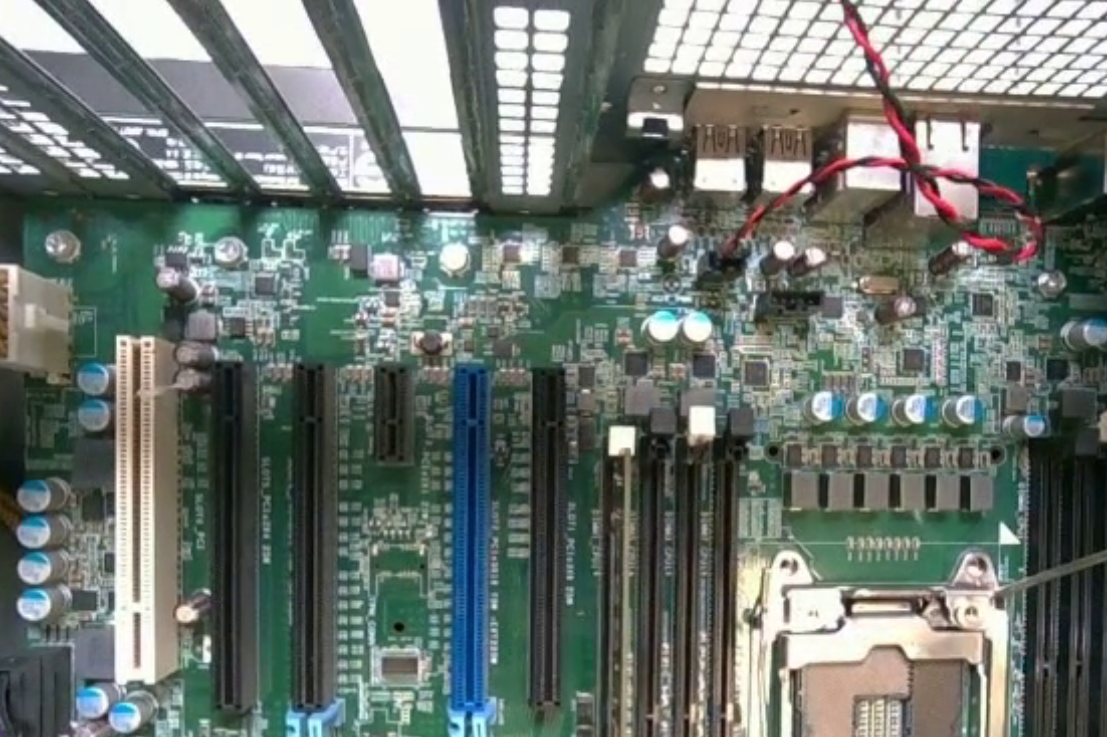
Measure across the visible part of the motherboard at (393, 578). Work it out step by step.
Actual size: about 27.2 cm
Edges: (28, 583), (1023, 572)
Apparent size = sqrt((1023 - 28)^2 + (583 - 572)^2) = 995 px
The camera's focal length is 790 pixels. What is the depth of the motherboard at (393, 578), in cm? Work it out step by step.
Distance from the camera = focal length * actual size / apparent size = 790 * 27.2 / 995 = 21.6 cm
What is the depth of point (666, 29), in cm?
16.2
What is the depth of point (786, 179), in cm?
20.6
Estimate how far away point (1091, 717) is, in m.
0.232
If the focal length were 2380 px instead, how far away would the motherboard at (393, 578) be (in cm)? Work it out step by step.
Distance from the camera = focal length * actual size / apparent size = 2380 * 27.2 / 995 = 65.1 cm
